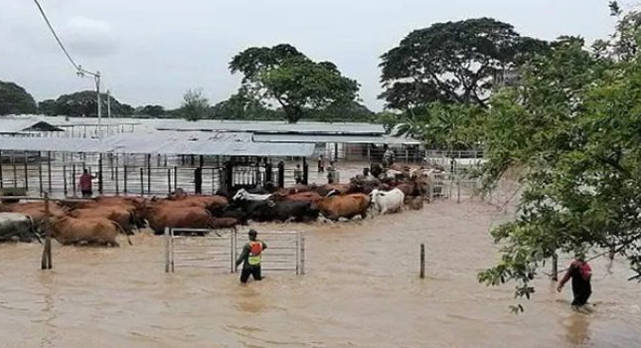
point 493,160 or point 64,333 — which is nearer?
point 493,160

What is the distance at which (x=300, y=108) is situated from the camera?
2477 inches

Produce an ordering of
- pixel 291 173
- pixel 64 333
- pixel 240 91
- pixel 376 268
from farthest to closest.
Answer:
pixel 240 91 > pixel 291 173 > pixel 376 268 > pixel 64 333

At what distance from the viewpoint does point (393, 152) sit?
166 ft

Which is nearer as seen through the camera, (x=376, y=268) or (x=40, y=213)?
(x=376, y=268)

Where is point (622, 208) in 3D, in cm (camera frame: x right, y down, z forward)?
(289, 33, 698)

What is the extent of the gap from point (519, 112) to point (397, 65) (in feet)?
162

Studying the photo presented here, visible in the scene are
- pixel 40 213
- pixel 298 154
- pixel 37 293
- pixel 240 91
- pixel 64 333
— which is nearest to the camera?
pixel 64 333

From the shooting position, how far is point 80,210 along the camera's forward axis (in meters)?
20.0

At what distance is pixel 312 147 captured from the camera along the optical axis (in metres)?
29.6

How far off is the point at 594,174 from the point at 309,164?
136 feet

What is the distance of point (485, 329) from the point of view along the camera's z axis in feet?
38.4

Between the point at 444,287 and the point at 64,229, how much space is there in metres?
9.29

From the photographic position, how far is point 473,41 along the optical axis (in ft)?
175

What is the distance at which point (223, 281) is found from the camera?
14323 millimetres

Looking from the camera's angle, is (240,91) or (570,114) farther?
(240,91)

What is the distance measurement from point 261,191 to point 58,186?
1053 centimetres

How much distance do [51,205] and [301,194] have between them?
7.86 meters

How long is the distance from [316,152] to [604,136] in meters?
46.4

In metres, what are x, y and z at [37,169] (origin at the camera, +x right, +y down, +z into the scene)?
(-15.71, -0.25, 40.34)

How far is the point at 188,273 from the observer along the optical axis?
1491 cm

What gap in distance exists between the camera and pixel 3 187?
94.0 feet

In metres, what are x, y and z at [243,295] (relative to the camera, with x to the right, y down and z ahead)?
(-1.41, 2.24, 13.40)
